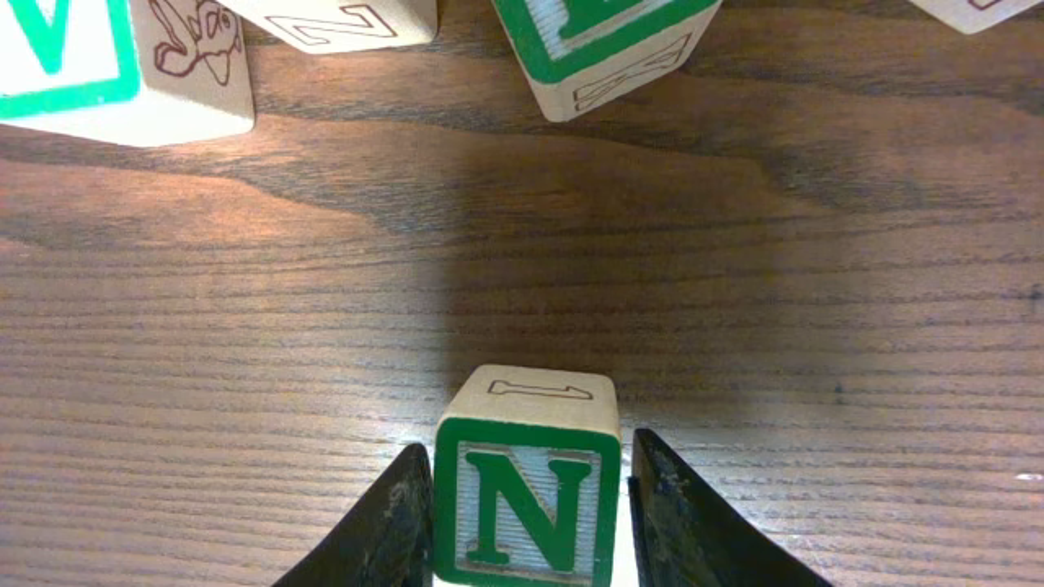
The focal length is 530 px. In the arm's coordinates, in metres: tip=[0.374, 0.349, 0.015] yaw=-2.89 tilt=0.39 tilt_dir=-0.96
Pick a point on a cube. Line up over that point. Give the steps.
Cube: pixel (527, 437)
Going straight down, the gripper lands at: (515, 485)
Error right in the image ~ 0.003 m
Error up in the image ~ 0.013 m
Image right, in the arm's axes = (cos(yaw), sin(yaw)) = (cos(-2.89), sin(-2.89)) = (-0.969, -0.249)
Image up, in the arm's axes = (-sin(yaw), cos(yaw)) = (0.249, -0.969)
Move = error right * image right + error up * image up = 0.003 * (-0.969, -0.249) + 0.013 * (0.249, -0.969) = (0.000, -0.013) m
Goal = tip + move = (0.374, 0.349) + (0.000, -0.013) = (0.374, 0.336) m
Length of the move = sqrt(0.000**2 + (-0.013)**2) = 0.013 m
Lined up to begin with (within 0.02 m)? 0.013 < 0.02, so yes
